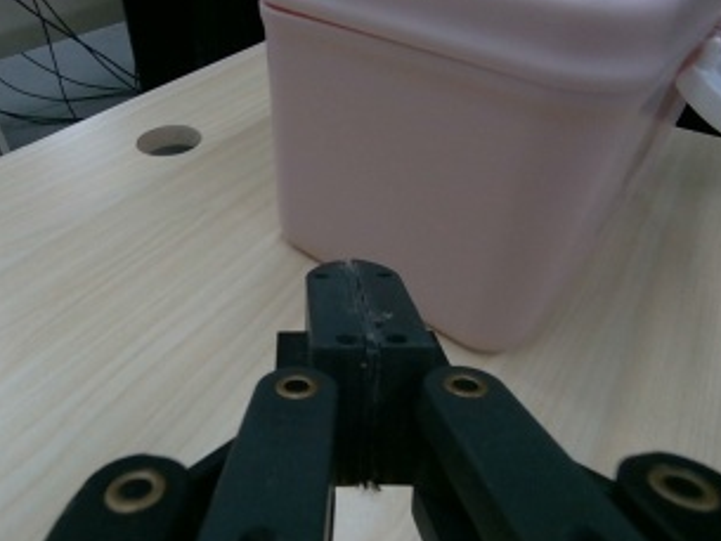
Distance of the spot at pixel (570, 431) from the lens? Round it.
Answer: 0.22 m
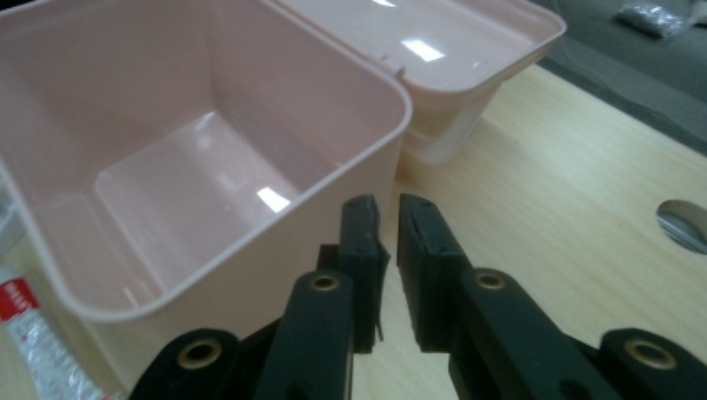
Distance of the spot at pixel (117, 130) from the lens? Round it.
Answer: 0.29 m
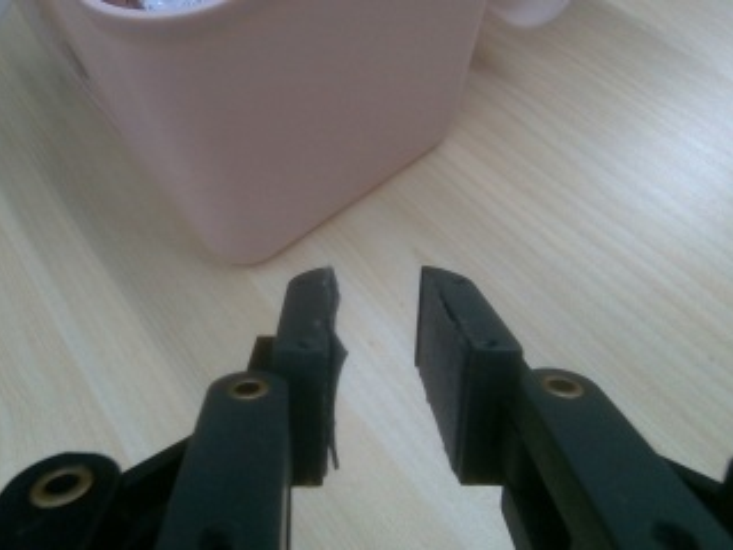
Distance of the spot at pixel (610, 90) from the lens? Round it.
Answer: 0.29 m
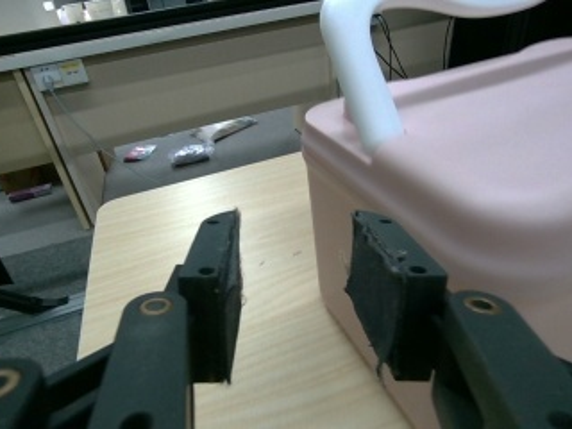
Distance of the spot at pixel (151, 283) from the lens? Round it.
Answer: 0.34 m
